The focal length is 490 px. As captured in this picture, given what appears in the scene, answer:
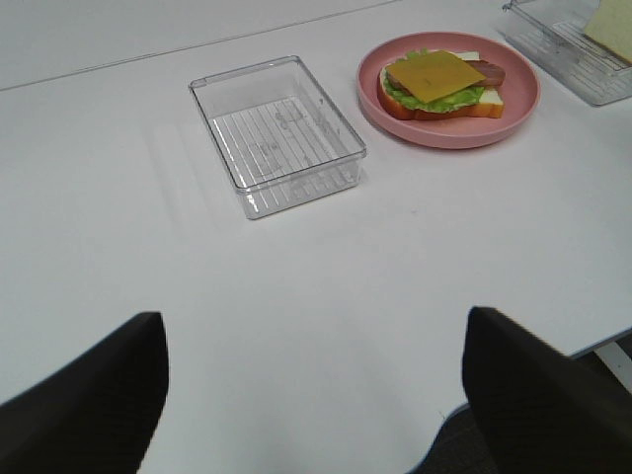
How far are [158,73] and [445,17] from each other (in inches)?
16.66

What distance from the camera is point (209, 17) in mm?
746

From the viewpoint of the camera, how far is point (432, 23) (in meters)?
0.719

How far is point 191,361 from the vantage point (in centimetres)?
38.0

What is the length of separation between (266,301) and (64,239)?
0.207 meters

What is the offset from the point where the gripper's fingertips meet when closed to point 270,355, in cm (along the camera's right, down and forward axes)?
(-3.4, 7.8, 26.0)

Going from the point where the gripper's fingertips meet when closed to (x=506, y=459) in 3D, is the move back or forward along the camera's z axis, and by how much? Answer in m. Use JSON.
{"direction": "back", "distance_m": 0.021}

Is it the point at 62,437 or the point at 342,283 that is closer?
the point at 62,437

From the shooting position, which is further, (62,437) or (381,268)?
(381,268)

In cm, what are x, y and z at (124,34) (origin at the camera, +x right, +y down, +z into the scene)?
(-27.6, -26.5, 71.8)

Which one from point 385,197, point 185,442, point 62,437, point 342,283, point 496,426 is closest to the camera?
point 62,437

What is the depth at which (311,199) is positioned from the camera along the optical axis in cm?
49.0

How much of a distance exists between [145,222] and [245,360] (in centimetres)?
18.1

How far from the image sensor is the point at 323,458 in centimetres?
33.1

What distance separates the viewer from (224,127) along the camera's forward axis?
571 millimetres

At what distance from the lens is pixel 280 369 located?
37.3 centimetres

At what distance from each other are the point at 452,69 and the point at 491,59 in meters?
0.077

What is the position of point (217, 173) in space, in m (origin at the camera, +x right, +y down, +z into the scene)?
(-0.103, -0.045, 0.520)

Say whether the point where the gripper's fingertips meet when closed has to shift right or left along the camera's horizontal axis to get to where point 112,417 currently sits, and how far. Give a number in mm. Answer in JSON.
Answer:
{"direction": "left", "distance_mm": 37}

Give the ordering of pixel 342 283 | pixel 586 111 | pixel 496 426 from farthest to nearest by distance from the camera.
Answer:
pixel 586 111 > pixel 342 283 > pixel 496 426

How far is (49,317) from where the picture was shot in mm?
409

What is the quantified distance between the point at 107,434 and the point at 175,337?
32.0 cm

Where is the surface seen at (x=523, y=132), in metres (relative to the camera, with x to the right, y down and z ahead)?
(0.236, -0.093, 0.552)

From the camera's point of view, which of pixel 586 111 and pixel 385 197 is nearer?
pixel 385 197

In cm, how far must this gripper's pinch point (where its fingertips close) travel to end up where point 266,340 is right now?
28.0

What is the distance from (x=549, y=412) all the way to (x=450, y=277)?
35.2 centimetres

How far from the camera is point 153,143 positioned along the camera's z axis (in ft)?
1.817
